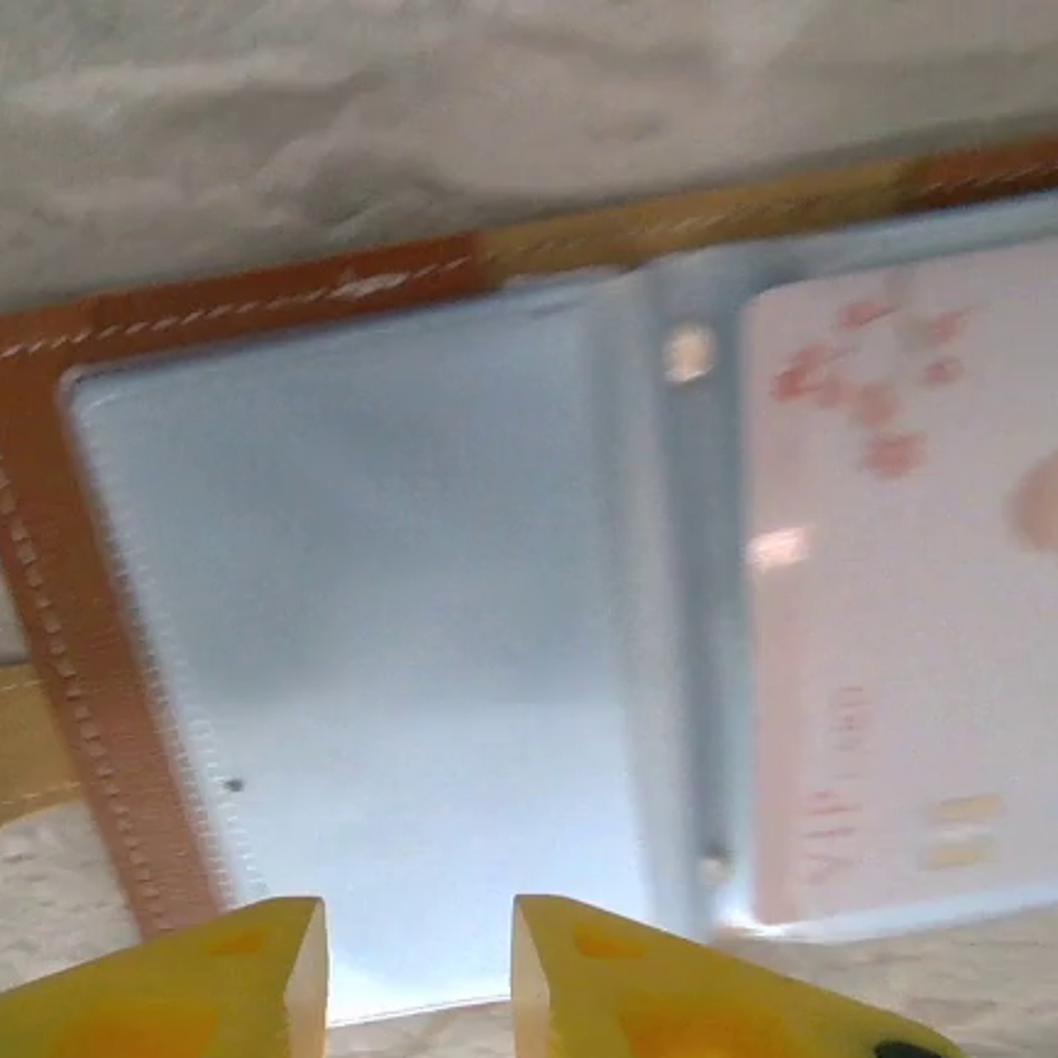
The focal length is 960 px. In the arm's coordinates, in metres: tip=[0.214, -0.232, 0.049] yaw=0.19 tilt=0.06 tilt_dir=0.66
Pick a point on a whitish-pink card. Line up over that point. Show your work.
Whitish-pink card: at (956, 614)
Where the gripper would land: (406, 779)
Error right in the picture ~ 0.064 m
Error up in the picture ~ 0.021 m
Picture right, in the arm's axes = (cos(yaw), sin(yaw)) = (cos(0.19), sin(0.19)) = (0.982, 0.189)
Picture up, in the arm's axes = (-sin(yaw), cos(yaw)) = (-0.189, 0.982)
Move = error right * picture right + error up * picture up = 0.064 * (0.982, 0.189) + 0.021 * (-0.189, 0.982) = (0.059, 0.033) m
Target = tip + move = (0.214, -0.232) + (0.059, 0.033) = (0.273, -0.199) m
Length of the move = sqrt(0.059**2 + 0.033**2) = 0.068 m
Lined up to begin with (within 0.02 m)? 0.068 >= 0.02, so no
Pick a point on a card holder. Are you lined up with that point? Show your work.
Card holder: at (28, 514)
Where the gripper would land: (406, 779)
Error right in the picture ~ -0.043 m
Error up in the picture ~ 0.034 m
Picture right, in the arm's axes = (cos(yaw), sin(yaw)) = (cos(0.19), sin(0.19)) = (0.982, 0.189)
Picture up, in the arm's axes = (-sin(yaw), cos(yaw)) = (-0.189, 0.982)
Move = error right * picture right + error up * picture up = -0.043 * (0.982, 0.189) + 0.034 * (-0.189, 0.982) = (-0.049, 0.025) m
Target = tip + move = (0.214, -0.232) + (-0.049, 0.025) = (0.165, -0.207) m
Length of the move = sqrt((-0.049)**2 + 0.025**2) = 0.055 m
Lined up (within 0.02 m)? 0.055 >= 0.02, so no
